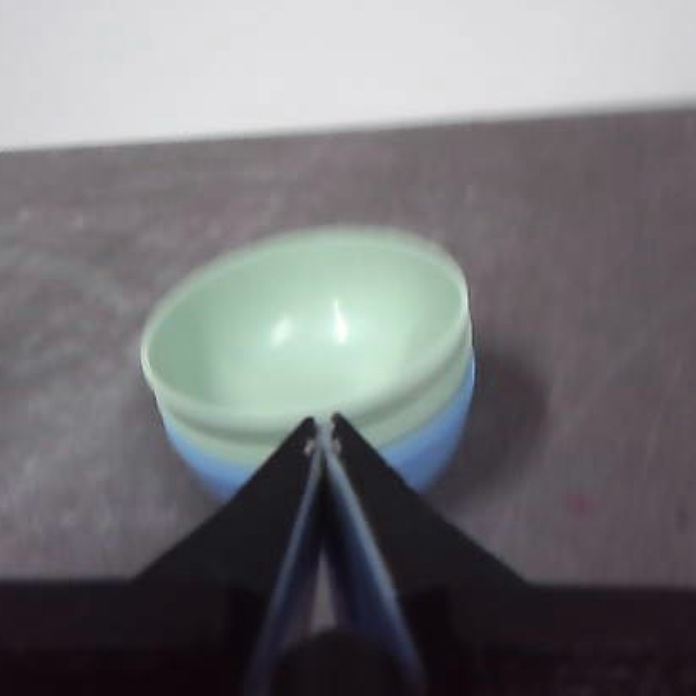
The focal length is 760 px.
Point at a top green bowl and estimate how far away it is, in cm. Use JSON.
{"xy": [303, 330], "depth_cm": 40.0}
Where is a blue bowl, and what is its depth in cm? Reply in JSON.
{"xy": [437, 434], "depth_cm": 29.0}
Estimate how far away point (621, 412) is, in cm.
35.7
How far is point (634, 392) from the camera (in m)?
0.367
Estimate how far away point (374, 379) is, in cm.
38.9
